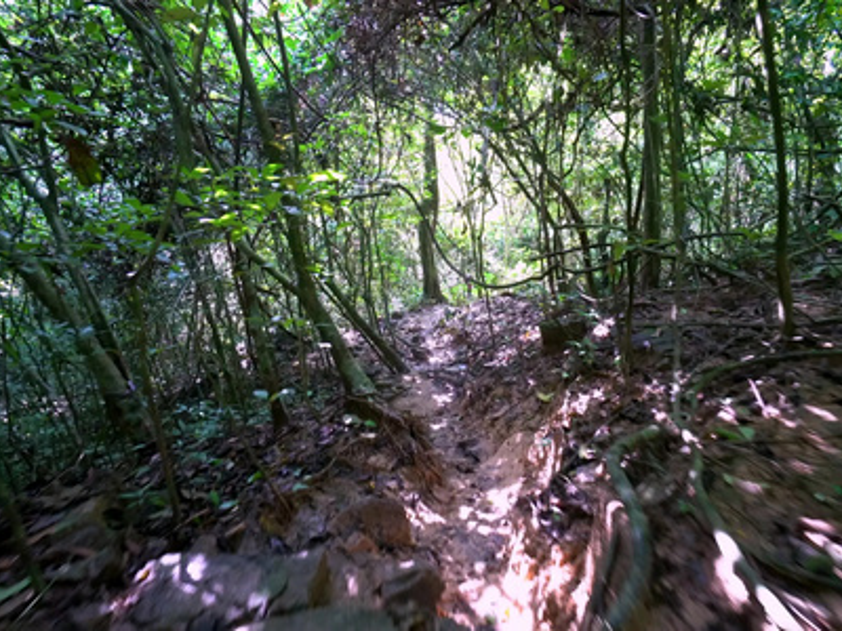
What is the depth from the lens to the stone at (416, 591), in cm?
228.9
